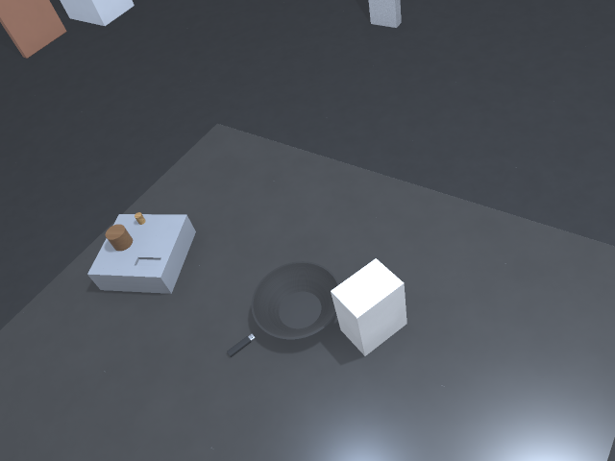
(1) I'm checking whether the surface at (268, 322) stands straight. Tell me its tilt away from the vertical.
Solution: 45°
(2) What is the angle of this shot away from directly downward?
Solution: 42°
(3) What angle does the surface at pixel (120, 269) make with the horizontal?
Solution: 0°
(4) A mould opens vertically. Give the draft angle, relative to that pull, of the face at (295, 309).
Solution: 90°
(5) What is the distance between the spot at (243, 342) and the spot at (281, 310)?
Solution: 7 cm
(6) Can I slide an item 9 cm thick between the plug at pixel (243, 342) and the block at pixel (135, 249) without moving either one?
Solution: yes
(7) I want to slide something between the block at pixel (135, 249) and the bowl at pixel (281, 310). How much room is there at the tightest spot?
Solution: 14 cm
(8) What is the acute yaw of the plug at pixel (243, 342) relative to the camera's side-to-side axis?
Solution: 37°
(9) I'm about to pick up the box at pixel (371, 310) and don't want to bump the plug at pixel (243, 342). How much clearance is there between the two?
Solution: 12 cm
